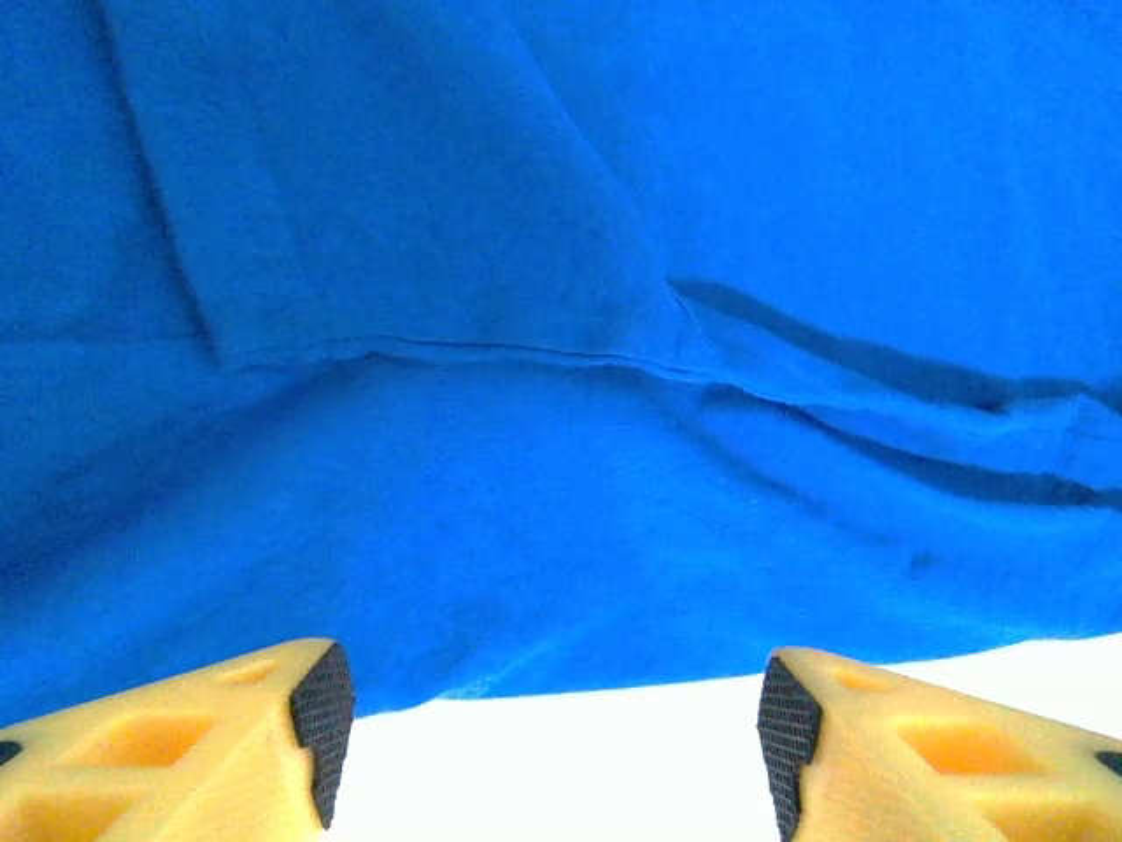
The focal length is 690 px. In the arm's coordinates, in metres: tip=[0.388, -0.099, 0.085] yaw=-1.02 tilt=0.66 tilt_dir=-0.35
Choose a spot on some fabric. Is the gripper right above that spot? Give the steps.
Fabric: at (509, 349)
Going straight down, the gripper lands at: (411, 576)
Gap right in the picture ≈ 0.019 m
Gap up in the picture ≈ 0.047 m
Picture right, in the arm's axes = (cos(yaw), sin(yaw)) = (cos(-1.02), sin(-1.02)) = (0.523, -0.852)
Picture up, in the arm's axes = (-sin(yaw), cos(yaw)) = (0.852, 0.523)
Move = gap right × picture right + gap up × picture up = 0.019 × (0.523, -0.852) + 0.047 × (0.852, 0.523) = (0.050, 0.008) m
Goal = tip + move = (0.388, -0.099) + (0.050, 0.008) = (0.438, -0.091) m
Distance to move = √(0.050² + 0.008²) = 0.051 m
Lined up (within 0.02 m)? 0.051 ≥ 0.02, so no
